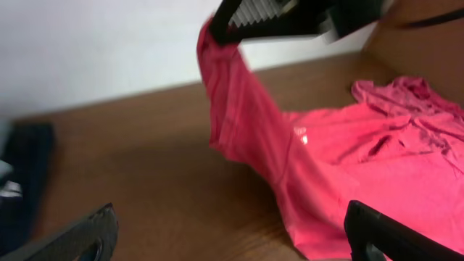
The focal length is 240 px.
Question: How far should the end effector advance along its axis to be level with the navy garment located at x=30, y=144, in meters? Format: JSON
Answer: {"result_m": 0.244}

